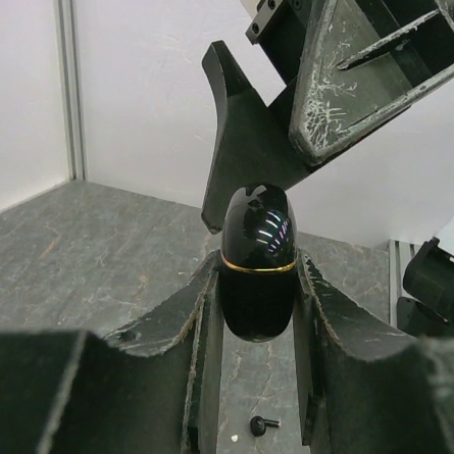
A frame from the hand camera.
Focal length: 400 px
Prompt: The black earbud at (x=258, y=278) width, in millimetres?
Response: 21 millimetres

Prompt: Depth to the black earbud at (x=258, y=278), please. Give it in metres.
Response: 0.109 metres

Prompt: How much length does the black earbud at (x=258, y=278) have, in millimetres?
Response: 46 millimetres

